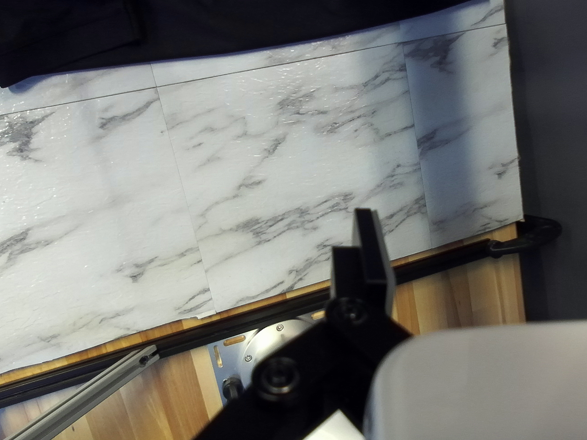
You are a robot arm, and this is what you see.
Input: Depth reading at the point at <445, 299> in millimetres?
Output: 675 millimeters
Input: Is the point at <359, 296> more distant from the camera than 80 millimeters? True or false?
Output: true
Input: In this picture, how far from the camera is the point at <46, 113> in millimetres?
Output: 502 millimeters
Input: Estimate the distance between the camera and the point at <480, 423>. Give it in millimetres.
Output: 65 millimeters
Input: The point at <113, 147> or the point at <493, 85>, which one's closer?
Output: the point at <113, 147>
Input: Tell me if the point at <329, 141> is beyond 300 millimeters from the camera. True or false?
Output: true
